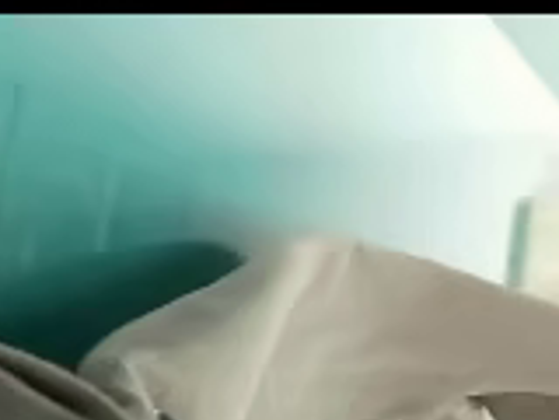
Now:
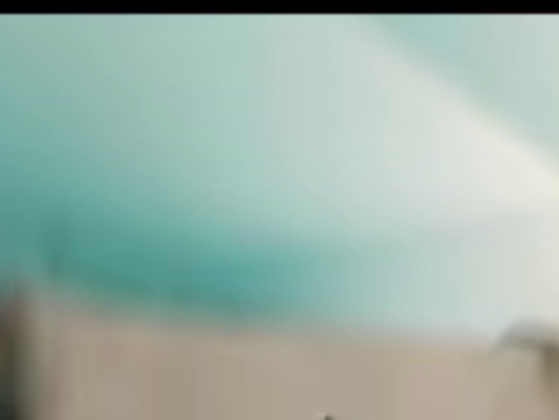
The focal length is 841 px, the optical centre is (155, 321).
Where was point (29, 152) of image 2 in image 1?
out of view
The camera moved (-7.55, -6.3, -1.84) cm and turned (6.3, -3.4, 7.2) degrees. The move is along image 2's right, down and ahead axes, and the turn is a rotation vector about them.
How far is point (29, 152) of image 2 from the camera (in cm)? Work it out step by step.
Same point in image 1: out of view, so can't triangulate
Depth ≈ 36.0 cm
